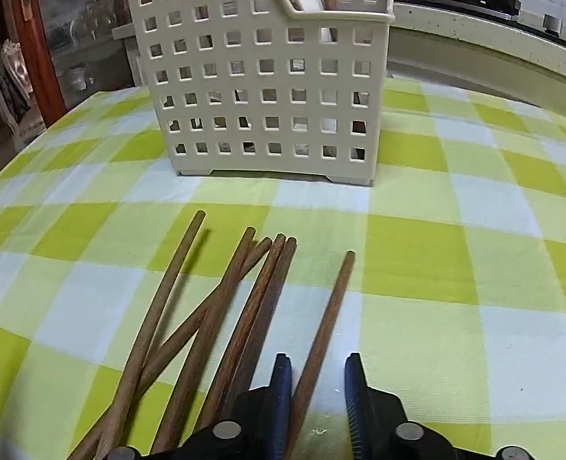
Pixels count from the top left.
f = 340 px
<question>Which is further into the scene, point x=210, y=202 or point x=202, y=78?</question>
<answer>Point x=210, y=202</answer>
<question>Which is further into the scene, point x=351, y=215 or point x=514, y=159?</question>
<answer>Point x=514, y=159</answer>
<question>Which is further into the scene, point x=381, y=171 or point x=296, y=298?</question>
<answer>Point x=381, y=171</answer>
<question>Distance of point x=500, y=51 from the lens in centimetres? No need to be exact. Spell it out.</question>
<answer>Thirty-six centimetres</answer>
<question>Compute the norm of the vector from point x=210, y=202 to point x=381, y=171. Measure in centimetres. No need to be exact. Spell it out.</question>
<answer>Twelve centimetres</answer>
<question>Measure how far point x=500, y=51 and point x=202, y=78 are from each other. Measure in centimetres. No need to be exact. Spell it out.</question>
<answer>Forty-one centimetres</answer>
